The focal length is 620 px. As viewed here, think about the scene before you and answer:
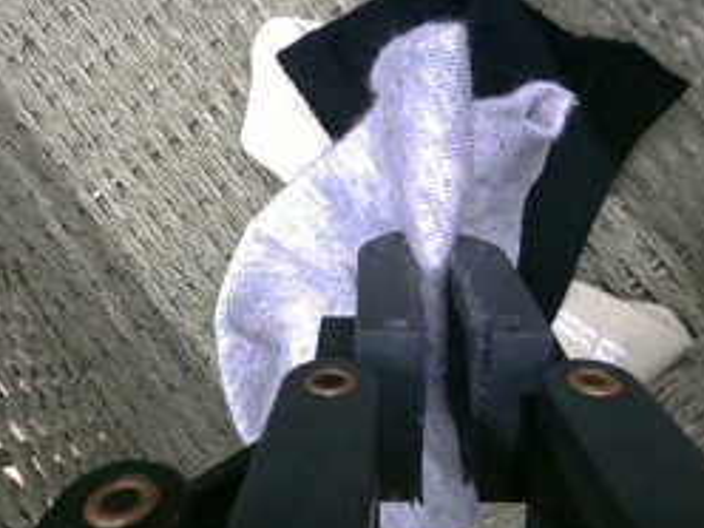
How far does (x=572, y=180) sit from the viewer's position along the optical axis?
0.215 meters

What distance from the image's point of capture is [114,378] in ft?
0.800

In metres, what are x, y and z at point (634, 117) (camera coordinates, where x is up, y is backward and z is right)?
(0.053, -0.217, 0.102)

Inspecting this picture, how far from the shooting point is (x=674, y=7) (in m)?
0.199

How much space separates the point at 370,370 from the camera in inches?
3.10

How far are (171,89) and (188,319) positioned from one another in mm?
92

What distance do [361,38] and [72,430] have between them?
0.555 feet

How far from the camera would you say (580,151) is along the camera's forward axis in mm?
216

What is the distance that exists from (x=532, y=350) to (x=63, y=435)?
18.4 cm

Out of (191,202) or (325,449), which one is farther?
(191,202)

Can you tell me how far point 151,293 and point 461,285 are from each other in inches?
6.91

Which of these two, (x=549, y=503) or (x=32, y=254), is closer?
(x=549, y=503)

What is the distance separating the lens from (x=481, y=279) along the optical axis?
0.097m

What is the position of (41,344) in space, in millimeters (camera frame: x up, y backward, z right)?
(-30, -236, -117)

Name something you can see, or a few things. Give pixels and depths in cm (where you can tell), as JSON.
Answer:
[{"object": "light grey sock", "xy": [339, 276]}, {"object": "cream sock", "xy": [623, 325], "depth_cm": 21.1}, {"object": "black sock", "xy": [580, 120]}]

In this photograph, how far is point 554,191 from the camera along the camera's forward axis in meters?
0.213

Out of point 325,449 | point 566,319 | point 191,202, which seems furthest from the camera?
point 191,202

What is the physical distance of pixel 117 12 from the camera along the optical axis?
24.9cm
